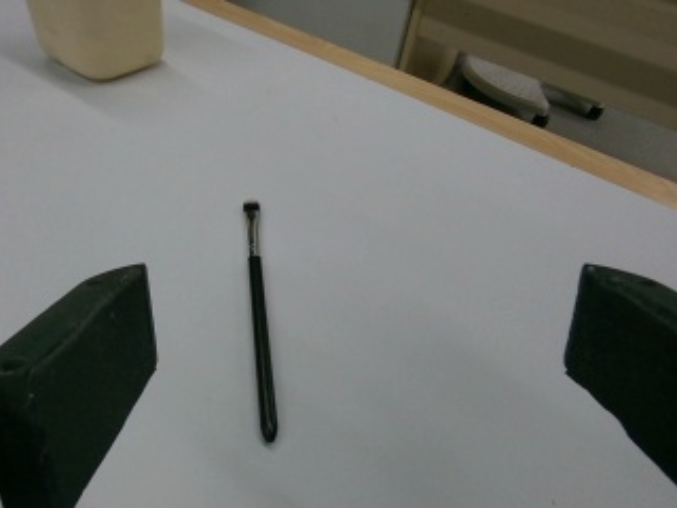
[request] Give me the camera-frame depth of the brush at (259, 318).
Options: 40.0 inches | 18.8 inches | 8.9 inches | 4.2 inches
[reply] 8.9 inches
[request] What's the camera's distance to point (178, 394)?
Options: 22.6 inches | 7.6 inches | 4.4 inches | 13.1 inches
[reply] 7.6 inches
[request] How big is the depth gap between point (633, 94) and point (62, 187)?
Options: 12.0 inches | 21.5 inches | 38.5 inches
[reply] 38.5 inches
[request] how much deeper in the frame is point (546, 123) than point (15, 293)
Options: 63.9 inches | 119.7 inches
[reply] 63.9 inches
